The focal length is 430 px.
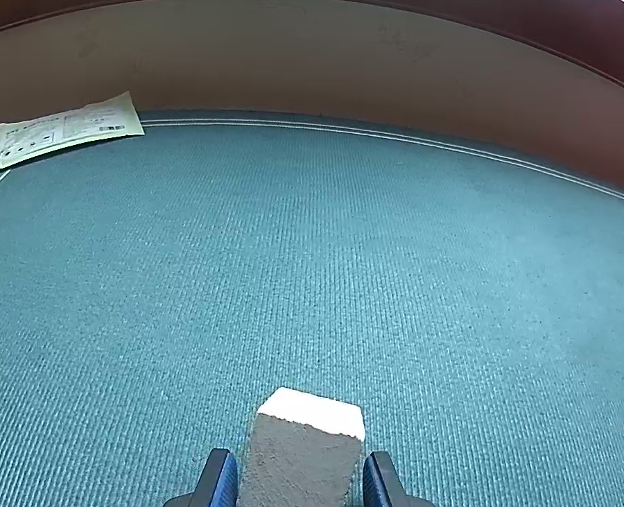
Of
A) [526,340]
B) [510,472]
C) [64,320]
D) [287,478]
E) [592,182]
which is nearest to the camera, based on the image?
[287,478]

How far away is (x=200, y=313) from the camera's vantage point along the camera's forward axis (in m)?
0.17

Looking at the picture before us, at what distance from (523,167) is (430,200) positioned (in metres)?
0.17

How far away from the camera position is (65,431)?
0.12 meters

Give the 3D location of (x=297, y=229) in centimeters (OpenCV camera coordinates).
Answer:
(-0.8, -1.3, 23.1)

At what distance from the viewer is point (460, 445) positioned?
13.5cm

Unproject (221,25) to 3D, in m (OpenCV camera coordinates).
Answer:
(-0.086, -0.236, 0.383)

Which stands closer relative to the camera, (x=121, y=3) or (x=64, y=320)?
(x=64, y=320)

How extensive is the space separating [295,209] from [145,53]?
0.937 feet

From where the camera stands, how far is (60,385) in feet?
0.45

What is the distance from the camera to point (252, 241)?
0.22 meters

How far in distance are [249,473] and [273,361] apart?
5.9 centimetres

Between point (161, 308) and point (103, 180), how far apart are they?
0.455ft

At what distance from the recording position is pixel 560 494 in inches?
4.72

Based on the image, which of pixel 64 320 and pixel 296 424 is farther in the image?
pixel 64 320

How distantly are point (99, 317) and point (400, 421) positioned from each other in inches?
5.13

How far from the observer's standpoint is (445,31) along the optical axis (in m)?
0.39

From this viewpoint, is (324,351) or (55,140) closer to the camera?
(324,351)

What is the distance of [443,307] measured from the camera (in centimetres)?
19.5

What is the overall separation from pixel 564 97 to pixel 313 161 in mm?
331

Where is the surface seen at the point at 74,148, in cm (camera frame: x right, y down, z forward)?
(-19.1, -9.7, 30.8)

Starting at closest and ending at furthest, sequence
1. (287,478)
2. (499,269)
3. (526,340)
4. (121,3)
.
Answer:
(287,478)
(526,340)
(499,269)
(121,3)

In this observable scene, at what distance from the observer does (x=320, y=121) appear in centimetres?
37.9
